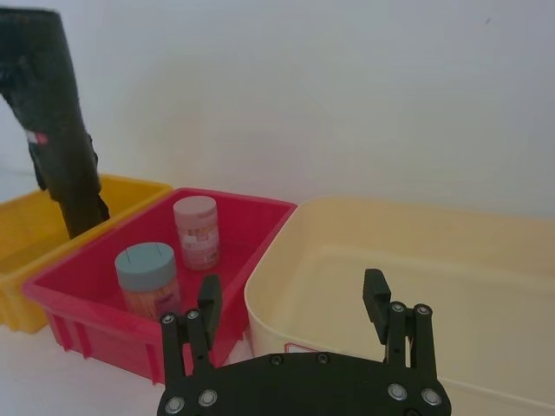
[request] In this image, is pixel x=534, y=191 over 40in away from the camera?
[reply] nope
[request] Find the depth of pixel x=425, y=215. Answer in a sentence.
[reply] The distance between the lens and pixel x=425, y=215 is 0.411m.
